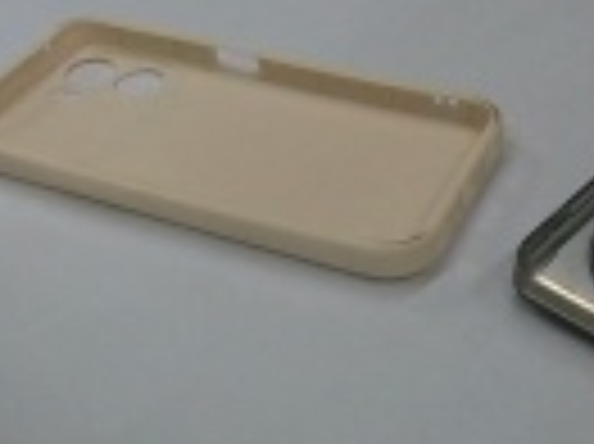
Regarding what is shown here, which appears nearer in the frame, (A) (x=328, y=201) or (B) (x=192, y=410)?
(B) (x=192, y=410)

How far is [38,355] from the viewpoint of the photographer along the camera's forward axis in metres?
0.246

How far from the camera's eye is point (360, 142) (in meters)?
0.311

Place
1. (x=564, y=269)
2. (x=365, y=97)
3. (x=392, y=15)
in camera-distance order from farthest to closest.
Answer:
(x=392, y=15) → (x=365, y=97) → (x=564, y=269)

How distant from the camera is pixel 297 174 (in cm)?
30.0

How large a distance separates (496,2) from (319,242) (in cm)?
16.1

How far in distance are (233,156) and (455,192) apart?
7.4 cm

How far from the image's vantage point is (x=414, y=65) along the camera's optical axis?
1.136 feet

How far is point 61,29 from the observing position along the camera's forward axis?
36.1 centimetres

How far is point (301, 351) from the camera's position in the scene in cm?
24.3

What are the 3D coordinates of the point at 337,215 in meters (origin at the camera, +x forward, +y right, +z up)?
(0.283, 0.012, 0.002)

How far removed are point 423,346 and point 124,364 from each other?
0.244 ft

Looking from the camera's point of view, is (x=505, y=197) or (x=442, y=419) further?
(x=505, y=197)

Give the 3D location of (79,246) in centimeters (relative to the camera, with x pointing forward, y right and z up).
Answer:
(28.0, -6.2, -0.7)

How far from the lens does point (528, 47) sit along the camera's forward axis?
35.0 cm

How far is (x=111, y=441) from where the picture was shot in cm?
22.3

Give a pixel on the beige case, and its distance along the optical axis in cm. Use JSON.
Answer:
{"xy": [247, 151], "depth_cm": 31.0}

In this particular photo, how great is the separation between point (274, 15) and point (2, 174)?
0.416 feet
